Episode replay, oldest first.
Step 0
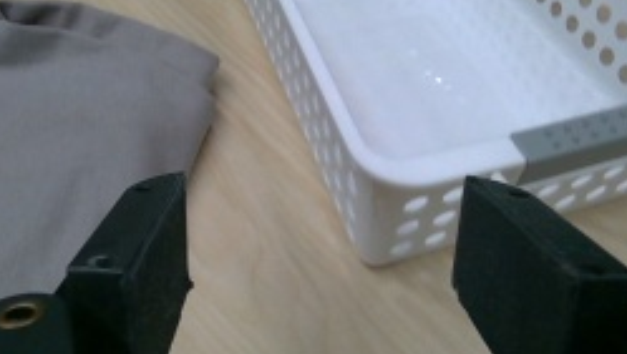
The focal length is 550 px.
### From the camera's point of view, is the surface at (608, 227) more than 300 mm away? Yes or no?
no

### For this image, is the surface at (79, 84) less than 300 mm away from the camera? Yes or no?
yes

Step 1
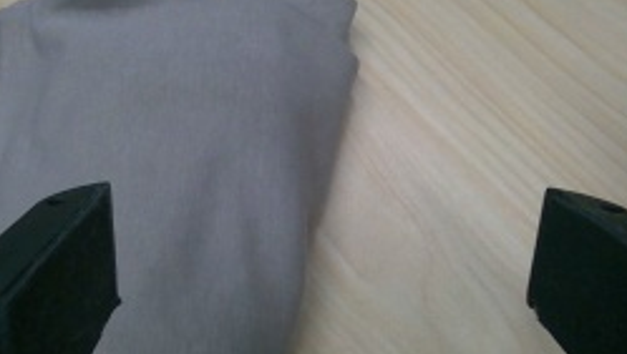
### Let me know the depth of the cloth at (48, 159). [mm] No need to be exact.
171 mm

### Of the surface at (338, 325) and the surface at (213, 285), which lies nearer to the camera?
the surface at (213, 285)

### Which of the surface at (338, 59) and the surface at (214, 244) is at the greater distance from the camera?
the surface at (338, 59)

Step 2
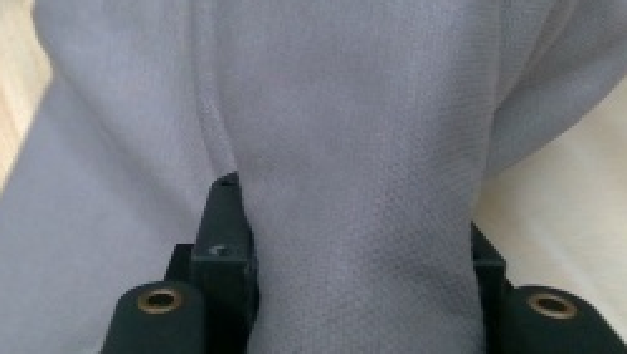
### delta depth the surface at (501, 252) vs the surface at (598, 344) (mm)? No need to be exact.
88 mm

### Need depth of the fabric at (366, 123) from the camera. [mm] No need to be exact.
75 mm

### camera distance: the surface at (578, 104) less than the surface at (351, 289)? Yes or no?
no

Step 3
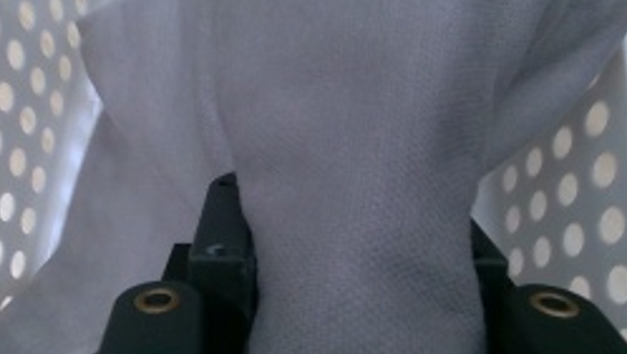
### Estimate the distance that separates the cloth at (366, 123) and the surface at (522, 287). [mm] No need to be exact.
31 mm

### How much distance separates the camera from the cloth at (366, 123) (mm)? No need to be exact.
75 mm

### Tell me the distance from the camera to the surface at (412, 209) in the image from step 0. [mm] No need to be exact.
184 mm

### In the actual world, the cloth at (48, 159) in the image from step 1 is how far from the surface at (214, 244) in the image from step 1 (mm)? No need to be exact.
64 mm

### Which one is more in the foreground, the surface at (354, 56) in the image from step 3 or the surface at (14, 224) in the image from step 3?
the surface at (354, 56) in the image from step 3

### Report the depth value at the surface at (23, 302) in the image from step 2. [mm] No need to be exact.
154 mm

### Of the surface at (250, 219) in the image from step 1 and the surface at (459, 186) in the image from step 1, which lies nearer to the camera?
the surface at (250, 219) in the image from step 1

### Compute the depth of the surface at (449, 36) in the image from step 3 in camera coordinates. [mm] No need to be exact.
74 mm

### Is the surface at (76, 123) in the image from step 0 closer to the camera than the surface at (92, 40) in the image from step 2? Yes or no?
no

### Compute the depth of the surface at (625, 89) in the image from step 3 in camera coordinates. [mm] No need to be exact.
108 mm

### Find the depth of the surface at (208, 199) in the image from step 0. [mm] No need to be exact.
242 mm

